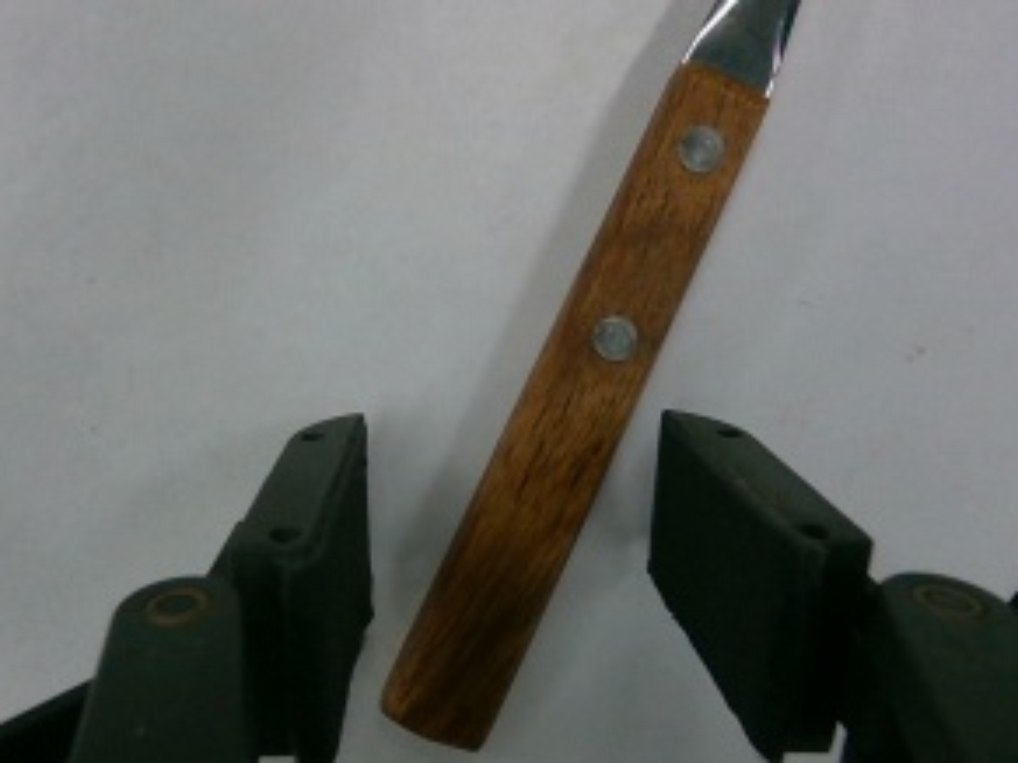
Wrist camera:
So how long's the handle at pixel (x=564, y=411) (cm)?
Estimated 9.7 centimetres.

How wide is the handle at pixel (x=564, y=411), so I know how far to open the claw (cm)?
Just about 1.4 centimetres.

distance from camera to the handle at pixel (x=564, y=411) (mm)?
The depth is 103 millimetres.

